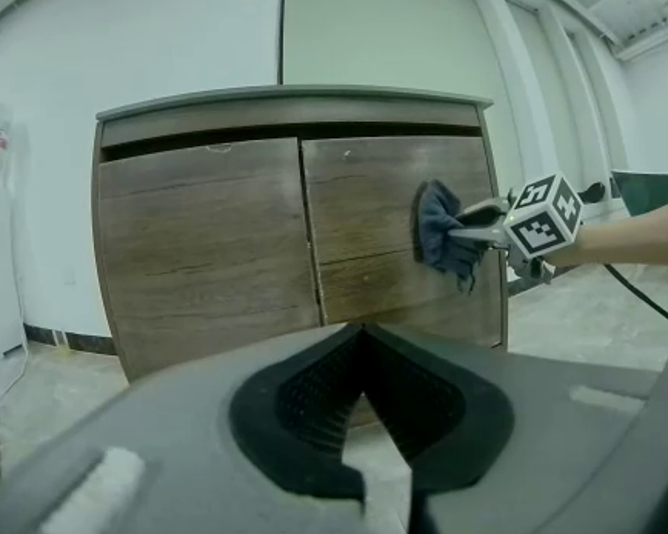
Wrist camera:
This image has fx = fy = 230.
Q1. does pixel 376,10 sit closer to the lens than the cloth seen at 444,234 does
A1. No

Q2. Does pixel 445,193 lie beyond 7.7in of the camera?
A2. Yes

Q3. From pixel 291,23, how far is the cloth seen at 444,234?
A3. It comes to 140.4cm.

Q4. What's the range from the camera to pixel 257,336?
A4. Its depth is about 37.1cm.

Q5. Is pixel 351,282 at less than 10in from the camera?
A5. No

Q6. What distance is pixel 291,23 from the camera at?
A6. 82.0cm, roughly.

